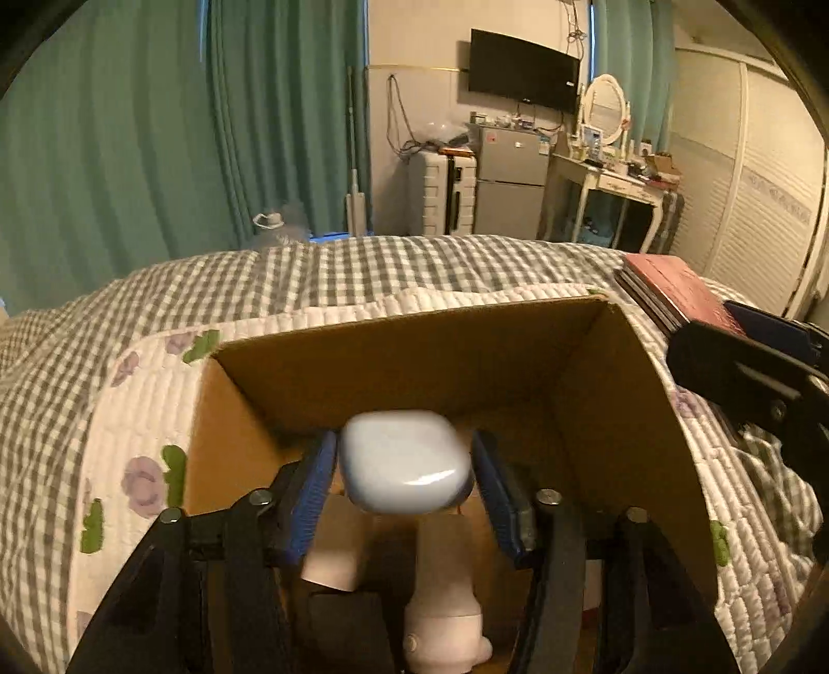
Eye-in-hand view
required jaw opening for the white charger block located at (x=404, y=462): 4.4 centimetres.
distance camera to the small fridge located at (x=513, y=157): 132.9 centimetres.
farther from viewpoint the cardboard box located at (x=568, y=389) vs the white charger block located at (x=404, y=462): The cardboard box.
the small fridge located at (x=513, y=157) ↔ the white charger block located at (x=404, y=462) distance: 170.7 centimetres.
